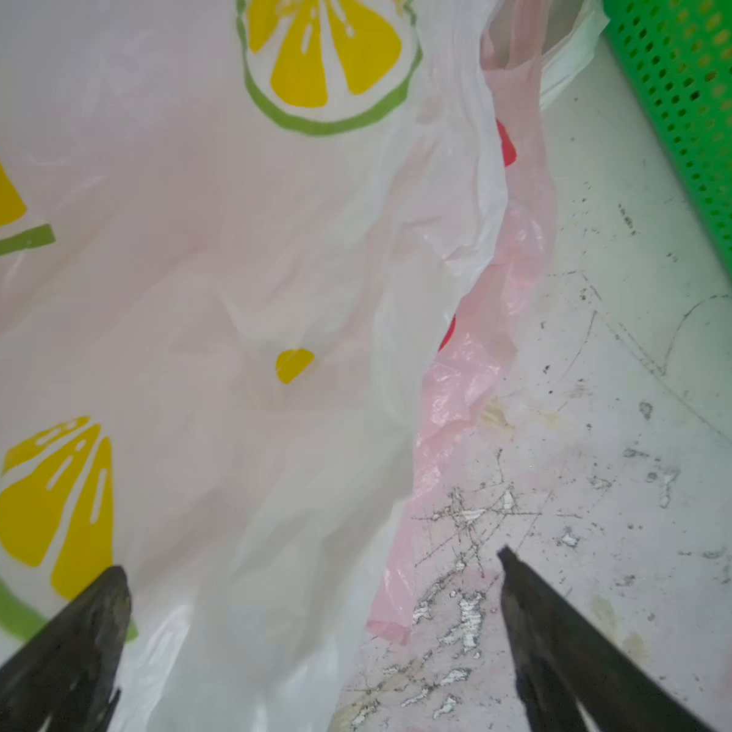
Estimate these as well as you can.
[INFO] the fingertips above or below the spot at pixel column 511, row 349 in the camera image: below
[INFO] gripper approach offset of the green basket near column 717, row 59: 15 centimeters
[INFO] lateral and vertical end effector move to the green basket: 18 centimeters right, then 12 centimeters up
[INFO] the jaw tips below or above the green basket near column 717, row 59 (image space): below
